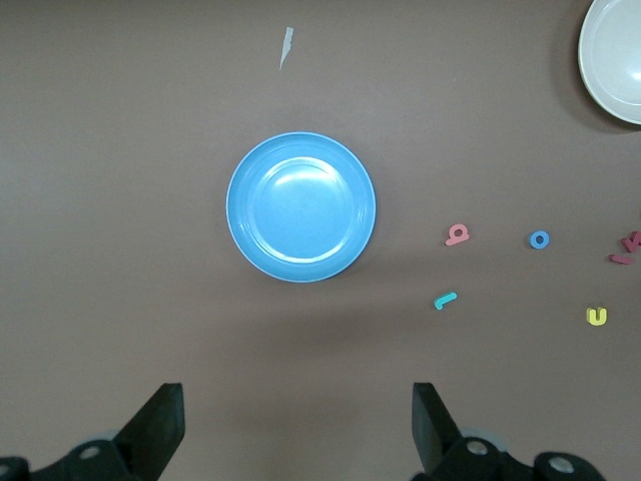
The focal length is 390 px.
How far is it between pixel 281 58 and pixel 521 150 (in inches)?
13.40

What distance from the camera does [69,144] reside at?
534 mm

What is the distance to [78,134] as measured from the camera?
532mm

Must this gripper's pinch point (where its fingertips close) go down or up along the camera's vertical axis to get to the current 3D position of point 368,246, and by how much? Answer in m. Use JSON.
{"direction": "up", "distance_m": 0.061}

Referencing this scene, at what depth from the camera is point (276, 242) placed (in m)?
0.538

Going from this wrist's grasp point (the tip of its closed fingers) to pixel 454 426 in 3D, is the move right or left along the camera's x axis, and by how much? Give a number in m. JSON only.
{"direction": "right", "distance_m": 0.050}

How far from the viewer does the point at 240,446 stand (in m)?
0.593

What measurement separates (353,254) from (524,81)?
31.7 cm

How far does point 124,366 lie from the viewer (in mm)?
579

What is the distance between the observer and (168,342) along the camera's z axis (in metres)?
0.571

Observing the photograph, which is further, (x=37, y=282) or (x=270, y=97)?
(x=37, y=282)

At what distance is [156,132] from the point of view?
528mm

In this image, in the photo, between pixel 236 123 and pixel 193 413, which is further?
pixel 193 413

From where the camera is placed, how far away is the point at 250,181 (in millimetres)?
522

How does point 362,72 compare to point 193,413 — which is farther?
point 193,413

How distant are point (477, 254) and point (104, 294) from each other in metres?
0.537

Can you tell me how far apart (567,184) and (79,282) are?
2.295ft

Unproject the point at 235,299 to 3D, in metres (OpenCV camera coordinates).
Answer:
(-0.126, 0.078, 0.558)

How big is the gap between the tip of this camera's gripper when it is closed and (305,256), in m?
0.378

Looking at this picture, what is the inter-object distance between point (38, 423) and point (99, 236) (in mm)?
317

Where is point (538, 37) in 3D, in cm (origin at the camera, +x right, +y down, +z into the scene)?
(27.6, -26.6, 49.4)

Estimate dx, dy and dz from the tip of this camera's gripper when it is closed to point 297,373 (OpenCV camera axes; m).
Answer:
(-0.028, 0.127, 0.407)

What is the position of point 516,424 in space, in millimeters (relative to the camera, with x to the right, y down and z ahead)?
(286, 267, 572)

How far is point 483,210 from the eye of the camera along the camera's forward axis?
0.527 m

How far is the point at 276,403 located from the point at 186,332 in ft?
0.560
